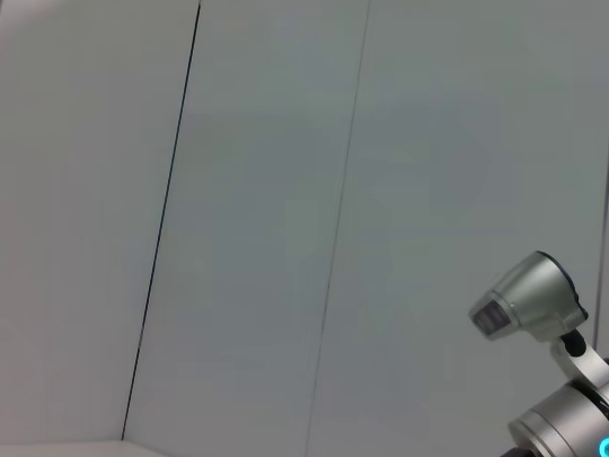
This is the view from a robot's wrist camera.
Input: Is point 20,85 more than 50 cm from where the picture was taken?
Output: Yes.
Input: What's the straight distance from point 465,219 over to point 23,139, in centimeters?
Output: 67.8 cm.
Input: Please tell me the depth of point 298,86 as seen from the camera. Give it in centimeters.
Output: 116.5 cm.
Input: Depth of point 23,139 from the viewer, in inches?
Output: 41.7 in.
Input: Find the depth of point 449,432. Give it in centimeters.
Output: 89.5 cm.
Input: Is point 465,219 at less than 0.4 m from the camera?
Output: No.
